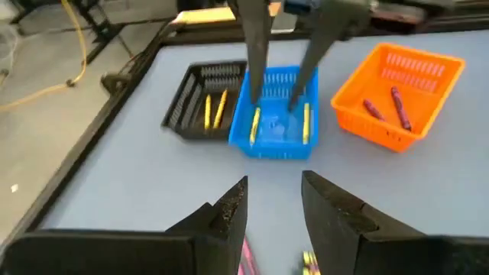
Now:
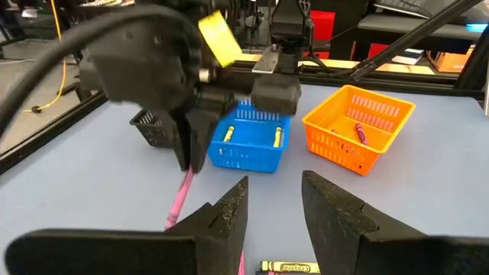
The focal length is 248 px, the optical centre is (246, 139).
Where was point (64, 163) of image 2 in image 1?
[114, 169]
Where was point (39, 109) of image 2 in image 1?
[72, 83]
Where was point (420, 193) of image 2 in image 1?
[464, 168]
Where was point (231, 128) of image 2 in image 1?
[258, 111]
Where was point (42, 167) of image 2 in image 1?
[98, 175]
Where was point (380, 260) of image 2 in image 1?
on the gripper
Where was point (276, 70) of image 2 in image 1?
[297, 26]
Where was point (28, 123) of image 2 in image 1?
[68, 101]
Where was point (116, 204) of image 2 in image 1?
[168, 206]
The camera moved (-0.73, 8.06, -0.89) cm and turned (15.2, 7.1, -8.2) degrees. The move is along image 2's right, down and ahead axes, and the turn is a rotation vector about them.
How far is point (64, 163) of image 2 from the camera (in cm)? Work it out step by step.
In image 1: (114, 169)
Lens distortion: small
With the camera's turn undone = (114, 169) rotated by (-15.2, -7.1, 8.2) degrees = (53, 220)
Parallax in y = 220 - 163 = 57 px
Pixels from centre = 220 - 139 = 81 px
Depth = (focal length · move down - pixels from centre · move ahead) / parallax = (248 · 8.06 - 81 · (-0.89)) / 57 = (1998.88 - (-72.09)) / 57 = 2070.97 / 57 = 36.3 cm
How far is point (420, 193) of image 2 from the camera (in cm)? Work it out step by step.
In image 1: (464, 168)
Lens distortion: small
With the camera's turn undone = (464, 168) rotated by (-15.2, -7.1, 8.2) degrees = (419, 261)
Parallax in y = 261 - 193 = 68 px
Pixels from centre = 261 - 139 = 122 px
Depth = (focal length · move down - pixels from centre · move ahead) / parallax = (248 · 8.06 - 122 · (-0.89)) / 68 = (1998.88 - (-108.58)) / 68 = 2107.46 / 68 = 31.0 cm
